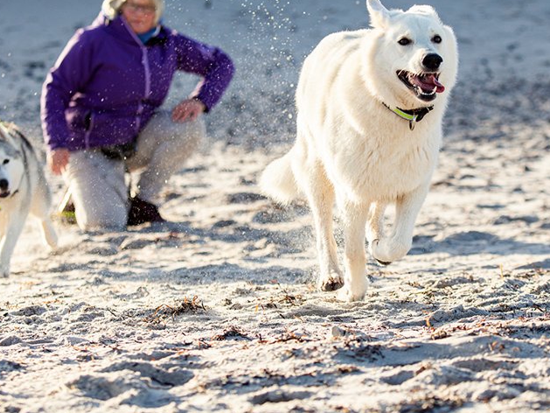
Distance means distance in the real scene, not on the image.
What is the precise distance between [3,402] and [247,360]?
0.73 metres

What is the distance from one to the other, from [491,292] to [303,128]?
1280 millimetres

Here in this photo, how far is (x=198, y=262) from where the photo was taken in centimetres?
536

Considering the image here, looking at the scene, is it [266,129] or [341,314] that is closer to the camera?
[341,314]

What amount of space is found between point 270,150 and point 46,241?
8.41 ft

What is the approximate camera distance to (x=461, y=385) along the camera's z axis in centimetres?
303

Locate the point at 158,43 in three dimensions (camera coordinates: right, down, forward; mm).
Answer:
(-692, -974, 6477)

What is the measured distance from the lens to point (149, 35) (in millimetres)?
6440

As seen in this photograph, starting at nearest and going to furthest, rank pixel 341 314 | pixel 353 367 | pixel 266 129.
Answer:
pixel 353 367, pixel 341 314, pixel 266 129

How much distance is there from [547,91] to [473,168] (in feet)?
9.44

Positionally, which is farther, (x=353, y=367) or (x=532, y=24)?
(x=532, y=24)

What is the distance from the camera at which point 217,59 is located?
6.68 m

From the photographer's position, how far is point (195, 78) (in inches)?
417

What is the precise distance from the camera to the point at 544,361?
3.21 metres

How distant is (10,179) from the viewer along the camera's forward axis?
18.3 feet

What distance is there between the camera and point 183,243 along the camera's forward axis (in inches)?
228

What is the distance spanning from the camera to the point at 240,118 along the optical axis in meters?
9.33

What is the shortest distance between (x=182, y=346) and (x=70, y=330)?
23.9 inches

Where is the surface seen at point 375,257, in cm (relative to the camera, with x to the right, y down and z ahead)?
(42, 21, 449)

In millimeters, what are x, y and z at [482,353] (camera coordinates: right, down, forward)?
(644, 459, 3338)

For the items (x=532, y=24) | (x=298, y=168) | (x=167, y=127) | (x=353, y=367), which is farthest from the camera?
(x=532, y=24)

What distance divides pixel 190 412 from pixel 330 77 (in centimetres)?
215
